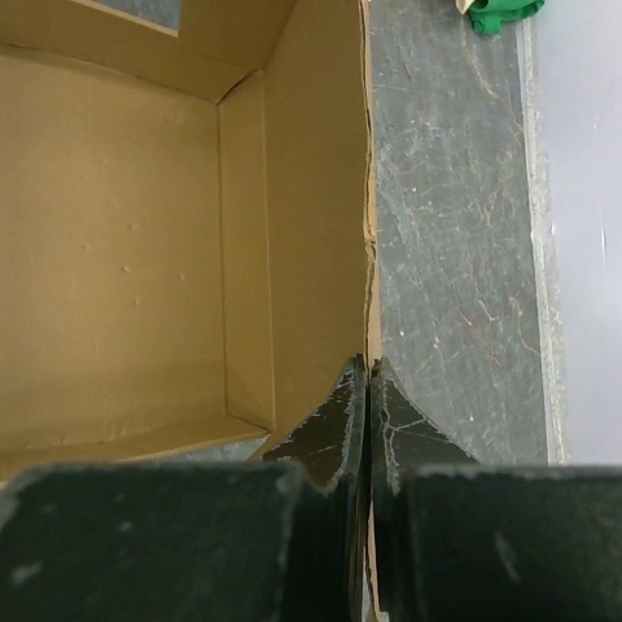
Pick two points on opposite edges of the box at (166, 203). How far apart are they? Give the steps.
Actual size ~ 25.8 cm
Edges: (166, 29), (166, 452)
Apparent size = 452 - 29 = 423 px
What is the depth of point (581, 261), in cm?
64.7
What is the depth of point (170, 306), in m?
0.35
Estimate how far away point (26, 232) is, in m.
0.31
